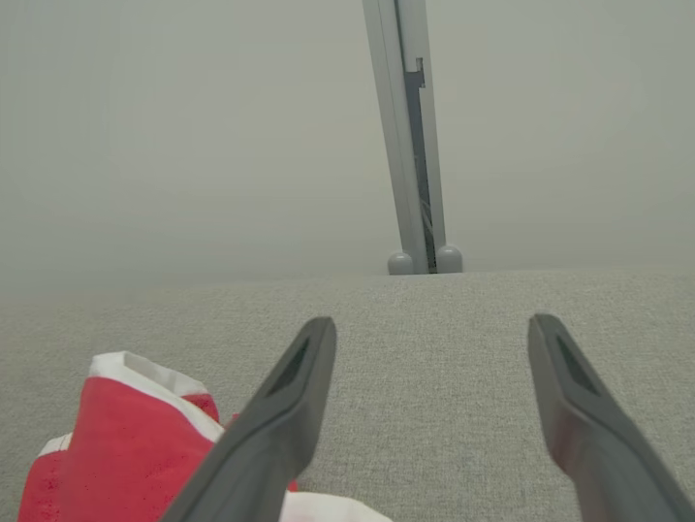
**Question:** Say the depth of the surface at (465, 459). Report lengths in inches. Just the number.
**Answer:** 8.8

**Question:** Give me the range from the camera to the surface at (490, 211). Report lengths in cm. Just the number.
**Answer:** 66.8

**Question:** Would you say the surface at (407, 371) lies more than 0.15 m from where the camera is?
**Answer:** Yes

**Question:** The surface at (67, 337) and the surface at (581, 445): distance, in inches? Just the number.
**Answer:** 17.1

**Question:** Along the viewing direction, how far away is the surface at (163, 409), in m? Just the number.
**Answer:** 0.177

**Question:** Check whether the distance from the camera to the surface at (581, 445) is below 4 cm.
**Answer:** No

